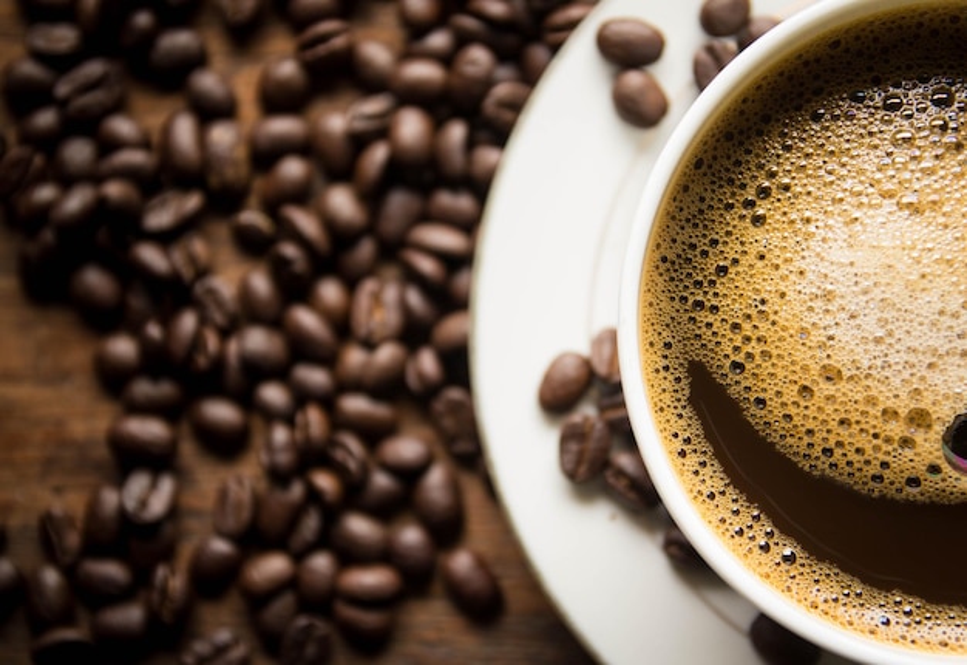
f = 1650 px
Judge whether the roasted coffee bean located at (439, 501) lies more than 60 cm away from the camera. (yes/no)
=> No
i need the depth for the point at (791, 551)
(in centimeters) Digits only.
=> 19.0
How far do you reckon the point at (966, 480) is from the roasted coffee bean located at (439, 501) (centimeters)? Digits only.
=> 7.9
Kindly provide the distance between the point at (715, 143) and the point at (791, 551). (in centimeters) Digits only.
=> 4.8
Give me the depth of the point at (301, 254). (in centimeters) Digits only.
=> 24.1
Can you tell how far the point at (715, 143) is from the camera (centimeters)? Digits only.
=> 18.6
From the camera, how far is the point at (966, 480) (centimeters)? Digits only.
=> 18.8
